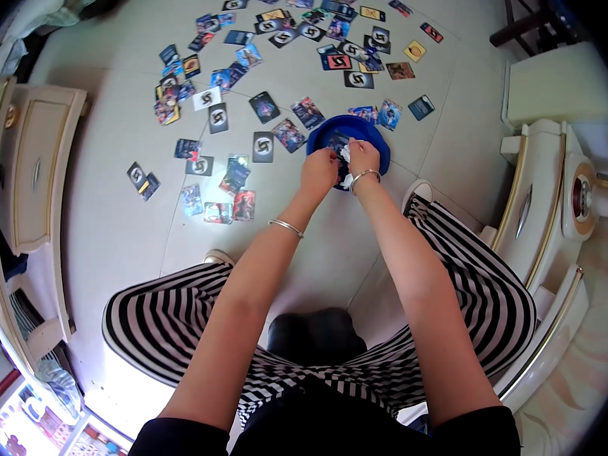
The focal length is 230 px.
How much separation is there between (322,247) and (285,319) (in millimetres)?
236

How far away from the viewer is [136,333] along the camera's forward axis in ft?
0.80

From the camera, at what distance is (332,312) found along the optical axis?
2.145 ft

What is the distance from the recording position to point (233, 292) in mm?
273

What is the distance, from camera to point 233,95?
550 millimetres

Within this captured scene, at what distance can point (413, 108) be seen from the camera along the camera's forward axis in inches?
21.80

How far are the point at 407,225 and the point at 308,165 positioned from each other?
199 mm

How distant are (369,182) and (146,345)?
442 millimetres

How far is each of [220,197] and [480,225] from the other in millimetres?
829

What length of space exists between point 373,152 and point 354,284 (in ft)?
1.30

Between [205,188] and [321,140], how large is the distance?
34.1 cm

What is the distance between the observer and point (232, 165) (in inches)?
23.22

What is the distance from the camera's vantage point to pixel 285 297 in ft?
2.12

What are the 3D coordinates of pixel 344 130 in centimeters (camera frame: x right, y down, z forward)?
(11.0, -25.9, 57.6)

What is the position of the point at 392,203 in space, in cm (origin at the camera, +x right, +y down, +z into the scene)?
(14.4, -3.9, 35.7)

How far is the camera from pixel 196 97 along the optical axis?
1.763 feet

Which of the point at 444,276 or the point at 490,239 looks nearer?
the point at 444,276

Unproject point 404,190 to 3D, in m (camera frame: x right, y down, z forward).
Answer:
(0.286, -0.108, 0.618)

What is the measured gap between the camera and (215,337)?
0.740 feet
